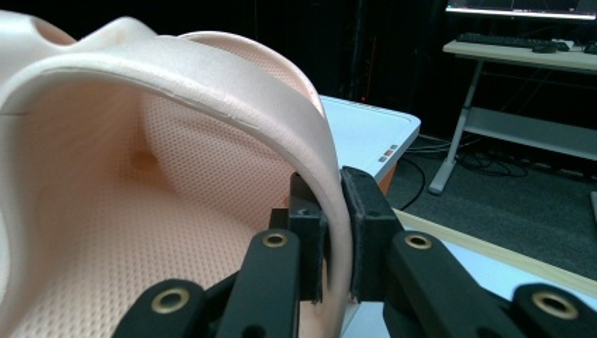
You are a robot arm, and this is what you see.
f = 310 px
**Distance of the strap wall @ (317, 141) from the lens in centimeters? A rough figure will do.**
9cm.

**Which is closest to the camera between point (382, 168) and point (330, 89)?**
Point (382, 168).

**Distance of point (447, 21) from the lens in centimeters? A rough figure will do.**
160cm.

**Based on this photo, what's the distance between point (256, 162) and the strap wall @ (317, 141) in centimeters? A rough figure will do.**
8cm.

